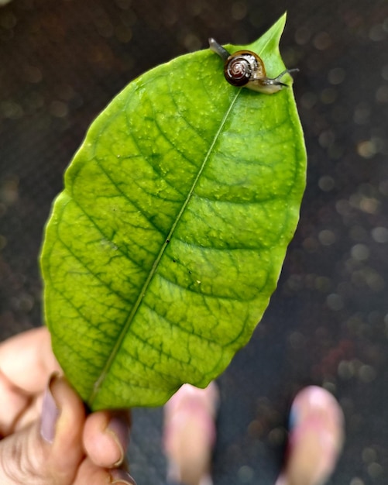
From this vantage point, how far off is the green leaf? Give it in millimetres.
The camera is 212 mm from the green leaf.
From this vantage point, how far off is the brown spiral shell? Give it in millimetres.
The camera is 187 mm from the brown spiral shell.
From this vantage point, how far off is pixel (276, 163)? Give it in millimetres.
The camera is 196 mm from pixel (276, 163).
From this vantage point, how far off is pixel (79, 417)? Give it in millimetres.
The camera is 279 mm from pixel (79, 417).
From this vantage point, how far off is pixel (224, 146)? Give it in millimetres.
The camera is 198 mm from pixel (224, 146).
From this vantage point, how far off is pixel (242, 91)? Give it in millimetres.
The camera is 194 mm from pixel (242, 91).
